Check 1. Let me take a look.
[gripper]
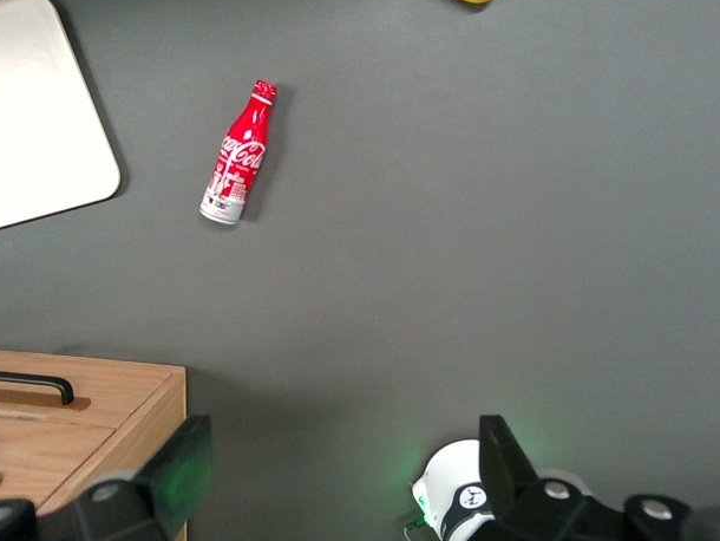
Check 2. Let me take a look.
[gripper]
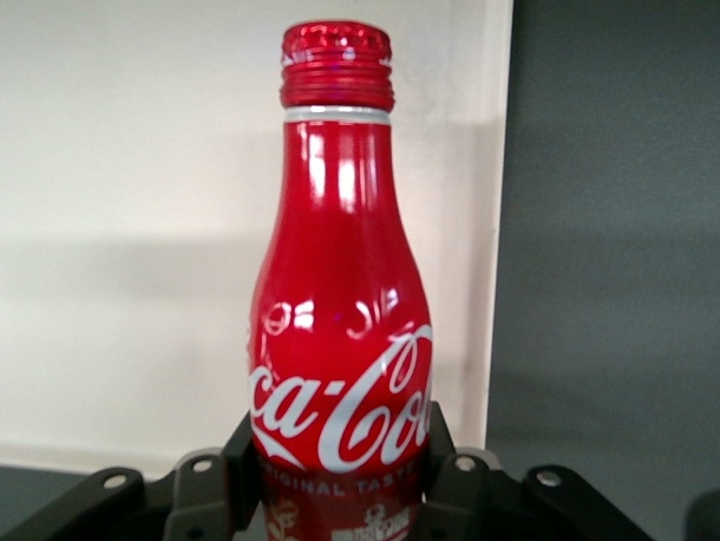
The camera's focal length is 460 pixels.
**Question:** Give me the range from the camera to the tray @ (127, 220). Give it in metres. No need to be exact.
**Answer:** 0.24 m

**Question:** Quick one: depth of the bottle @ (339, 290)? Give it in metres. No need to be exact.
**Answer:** 0.10 m

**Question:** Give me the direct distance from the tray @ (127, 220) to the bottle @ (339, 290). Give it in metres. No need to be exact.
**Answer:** 0.18 m

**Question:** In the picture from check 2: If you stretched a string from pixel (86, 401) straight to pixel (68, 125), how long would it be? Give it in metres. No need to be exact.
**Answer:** 0.15 m

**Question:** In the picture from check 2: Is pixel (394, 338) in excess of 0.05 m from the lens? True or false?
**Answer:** True

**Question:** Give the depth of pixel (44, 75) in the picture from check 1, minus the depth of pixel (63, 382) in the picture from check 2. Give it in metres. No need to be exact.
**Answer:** 0.35 m

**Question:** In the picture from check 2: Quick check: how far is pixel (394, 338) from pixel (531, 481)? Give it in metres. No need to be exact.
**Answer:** 0.04 m

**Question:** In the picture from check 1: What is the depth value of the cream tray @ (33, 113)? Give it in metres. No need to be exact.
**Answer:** 0.62 m

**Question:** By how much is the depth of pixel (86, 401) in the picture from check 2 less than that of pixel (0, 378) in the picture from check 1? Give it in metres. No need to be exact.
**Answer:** 0.32 m

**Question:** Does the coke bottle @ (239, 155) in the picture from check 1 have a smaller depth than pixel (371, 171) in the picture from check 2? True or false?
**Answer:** False

